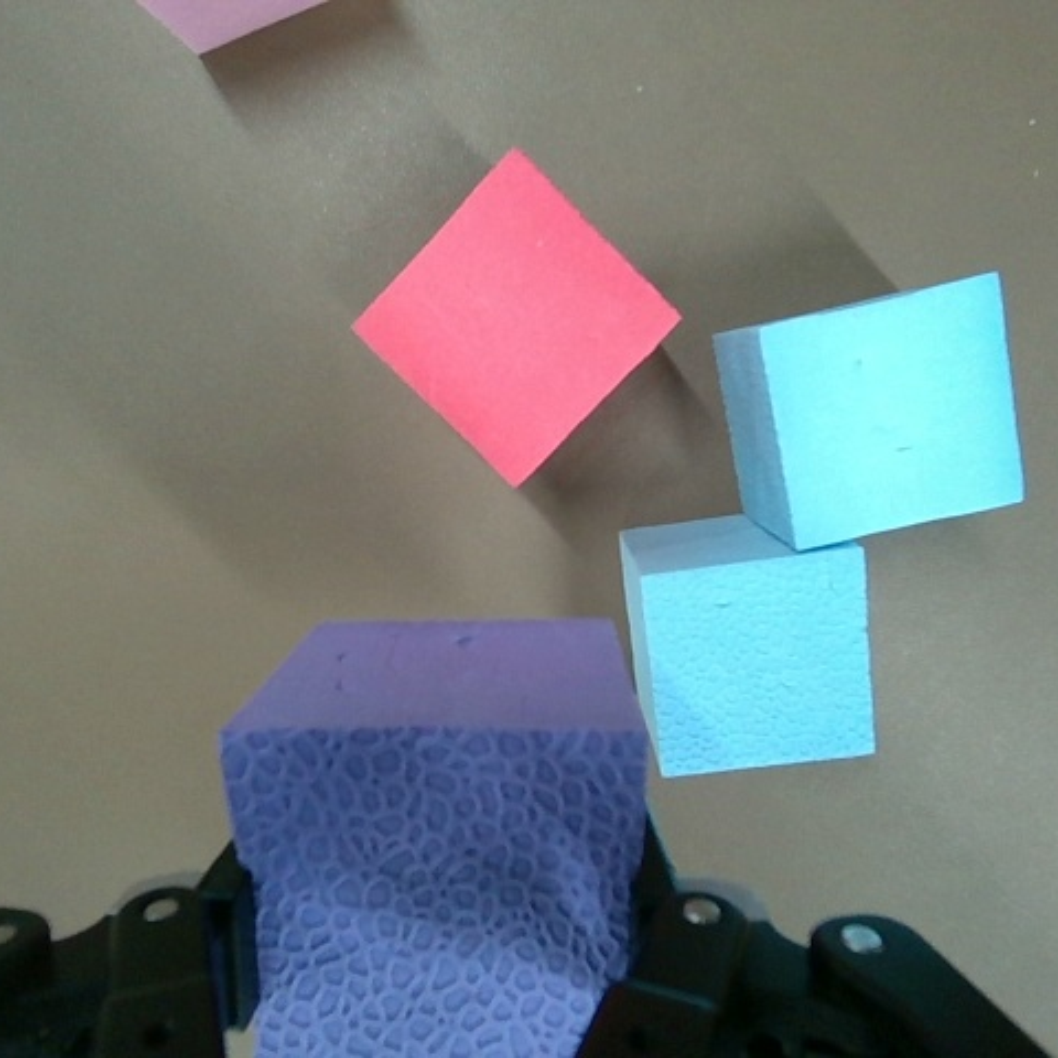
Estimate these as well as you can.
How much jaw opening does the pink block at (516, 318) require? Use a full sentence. From the image, the width of the pink block at (516, 318) is estimated at 0.060 metres.
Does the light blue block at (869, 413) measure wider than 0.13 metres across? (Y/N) N.
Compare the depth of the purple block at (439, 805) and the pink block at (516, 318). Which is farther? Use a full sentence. When the purple block at (439, 805) and the pink block at (516, 318) are compared by camera distance, the farther is the pink block.
